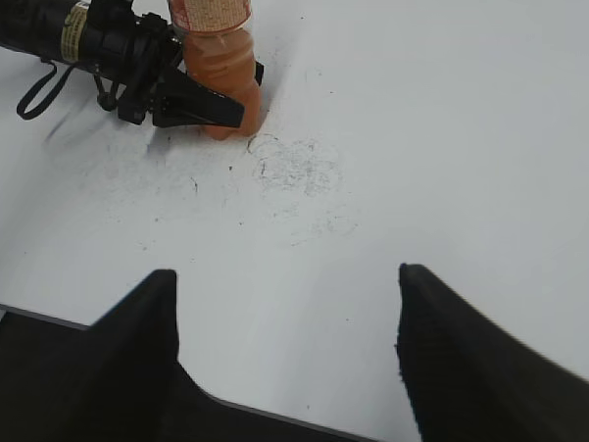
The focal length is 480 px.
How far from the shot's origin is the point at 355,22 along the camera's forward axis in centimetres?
52.6

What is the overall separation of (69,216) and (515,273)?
0.351m

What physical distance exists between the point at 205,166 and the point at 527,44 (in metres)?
0.355

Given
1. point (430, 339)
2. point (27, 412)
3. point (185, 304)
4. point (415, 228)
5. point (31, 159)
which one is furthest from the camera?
point (31, 159)

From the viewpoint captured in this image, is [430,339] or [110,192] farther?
[110,192]

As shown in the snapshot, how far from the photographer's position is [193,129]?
444 mm

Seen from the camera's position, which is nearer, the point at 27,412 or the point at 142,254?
the point at 27,412

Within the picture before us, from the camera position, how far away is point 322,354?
329mm

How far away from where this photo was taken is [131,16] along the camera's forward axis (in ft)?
1.247

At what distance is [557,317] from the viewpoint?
0.340 meters

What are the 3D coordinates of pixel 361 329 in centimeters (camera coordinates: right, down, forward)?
(4.6, 7.6, 33.8)

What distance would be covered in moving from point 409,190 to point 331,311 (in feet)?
0.415

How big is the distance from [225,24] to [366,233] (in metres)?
0.186

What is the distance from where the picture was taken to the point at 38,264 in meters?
0.370

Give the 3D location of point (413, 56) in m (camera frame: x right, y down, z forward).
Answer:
(0.122, -0.170, 0.492)

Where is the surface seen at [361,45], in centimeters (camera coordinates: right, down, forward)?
(7.0, -18.5, 50.4)

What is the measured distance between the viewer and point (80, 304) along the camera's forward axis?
0.352 m

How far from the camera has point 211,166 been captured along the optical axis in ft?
1.380

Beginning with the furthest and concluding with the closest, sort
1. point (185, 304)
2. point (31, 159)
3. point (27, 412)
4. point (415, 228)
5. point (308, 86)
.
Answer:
point (308, 86) → point (31, 159) → point (415, 228) → point (185, 304) → point (27, 412)

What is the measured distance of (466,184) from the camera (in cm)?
40.4

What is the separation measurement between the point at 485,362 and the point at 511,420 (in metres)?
0.014

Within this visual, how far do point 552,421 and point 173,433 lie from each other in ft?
0.940

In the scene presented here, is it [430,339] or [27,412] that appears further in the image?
[430,339]
